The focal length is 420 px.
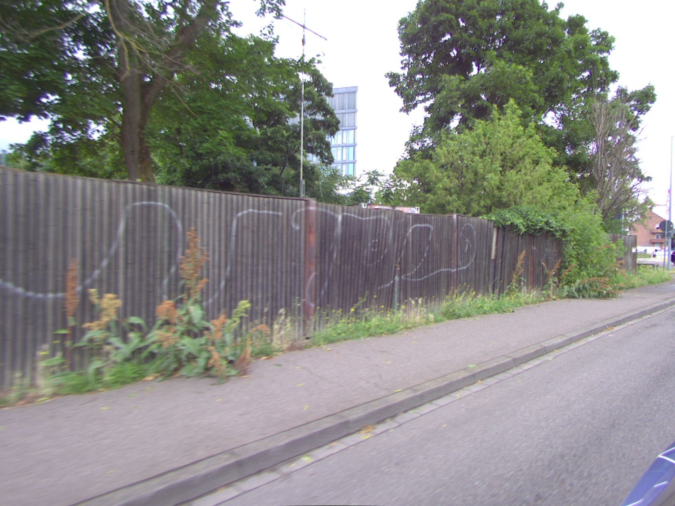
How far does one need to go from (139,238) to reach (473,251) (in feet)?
23.6

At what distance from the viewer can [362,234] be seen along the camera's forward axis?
6.92 metres

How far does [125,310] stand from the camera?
4.62 meters

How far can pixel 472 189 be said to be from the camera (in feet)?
56.2

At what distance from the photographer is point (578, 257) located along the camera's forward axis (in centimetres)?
1353

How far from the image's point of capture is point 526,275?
1151 centimetres

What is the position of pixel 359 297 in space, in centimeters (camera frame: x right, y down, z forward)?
(36, 72, 698)

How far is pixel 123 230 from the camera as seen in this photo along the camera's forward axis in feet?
15.0

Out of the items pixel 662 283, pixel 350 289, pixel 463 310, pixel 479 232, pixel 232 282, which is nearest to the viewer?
pixel 232 282

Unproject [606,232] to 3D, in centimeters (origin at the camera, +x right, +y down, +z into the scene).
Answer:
(1034, -75, 1615)

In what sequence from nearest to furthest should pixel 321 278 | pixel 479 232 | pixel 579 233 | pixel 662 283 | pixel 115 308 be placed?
pixel 115 308 → pixel 321 278 → pixel 479 232 → pixel 579 233 → pixel 662 283

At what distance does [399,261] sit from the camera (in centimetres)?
779

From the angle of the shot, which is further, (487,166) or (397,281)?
(487,166)

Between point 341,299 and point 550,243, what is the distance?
8.61 meters

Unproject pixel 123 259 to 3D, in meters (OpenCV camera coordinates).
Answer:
(-2.34, 0.06, 4.58)

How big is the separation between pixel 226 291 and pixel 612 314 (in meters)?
8.03

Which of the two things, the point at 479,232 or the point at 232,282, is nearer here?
the point at 232,282

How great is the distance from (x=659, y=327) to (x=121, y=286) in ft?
30.3

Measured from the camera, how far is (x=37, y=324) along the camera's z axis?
13.2 feet

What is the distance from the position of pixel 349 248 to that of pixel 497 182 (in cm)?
978

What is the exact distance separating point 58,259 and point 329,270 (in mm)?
3567

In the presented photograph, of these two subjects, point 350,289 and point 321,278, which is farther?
point 350,289

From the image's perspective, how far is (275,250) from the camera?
5.90m
